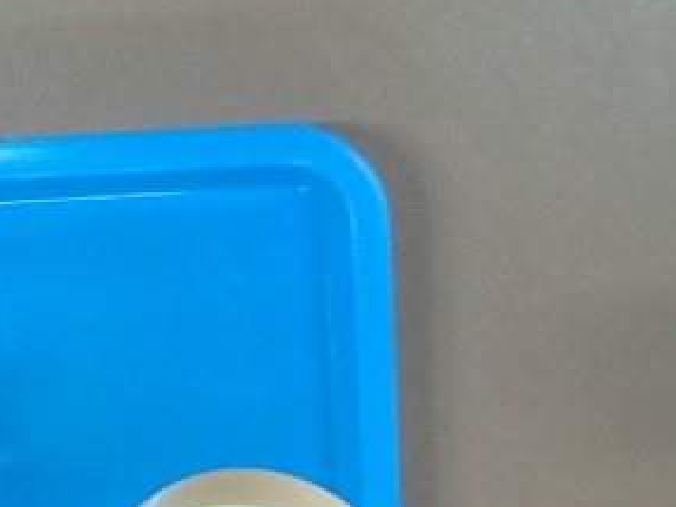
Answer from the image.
Distance from camera to the spot at <386, 411>: does it exceed 790 millimetres?
no
depth from camera for the spot at <491, 299>
(Unit: millimetres) Number only.
359
Not the pixel distance, the real one: how far is the spot at <386, 411> from the spot at <491, 299>, in millimetres? Number only.
64
Estimate the distance that separates the spot at <663, 327> and the spot at <167, 109>. (Unit: millimetres) Number only.
211
Say the depth of the spot at <663, 327>. (Unit: millimetres) Number only.
360
Find the depth of the spot at <43, 245>. (Unit: millimetres) Number only.
356
